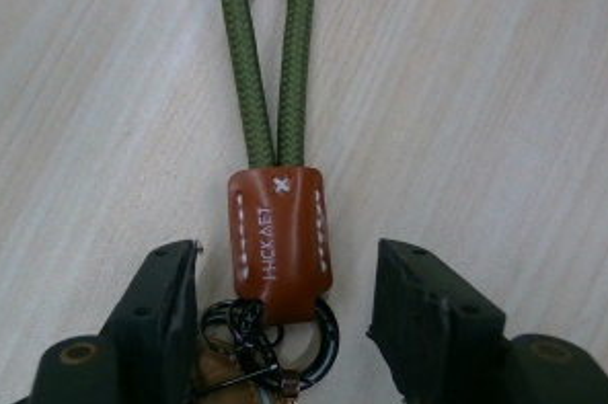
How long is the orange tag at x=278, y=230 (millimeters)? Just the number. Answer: 38
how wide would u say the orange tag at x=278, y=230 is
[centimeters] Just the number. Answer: 2.3
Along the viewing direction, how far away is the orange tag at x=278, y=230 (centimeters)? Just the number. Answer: 10.6
